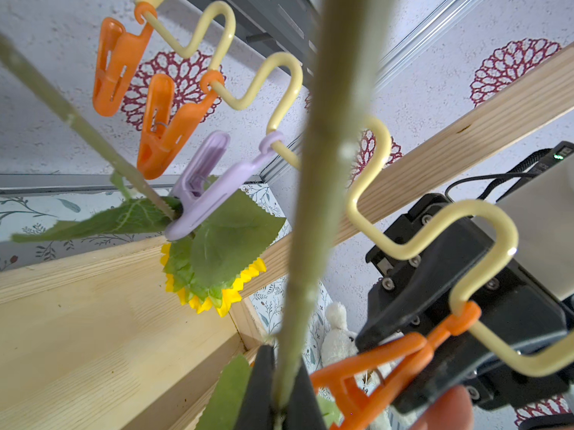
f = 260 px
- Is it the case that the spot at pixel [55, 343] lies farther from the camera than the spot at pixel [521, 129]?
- Yes
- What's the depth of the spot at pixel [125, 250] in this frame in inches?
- 13.5 inches
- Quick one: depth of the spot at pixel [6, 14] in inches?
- 8.7 inches
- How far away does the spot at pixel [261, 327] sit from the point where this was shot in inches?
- 17.8 inches
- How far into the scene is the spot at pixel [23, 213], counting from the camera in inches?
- 12.6 inches
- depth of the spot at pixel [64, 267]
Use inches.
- 11.2 inches
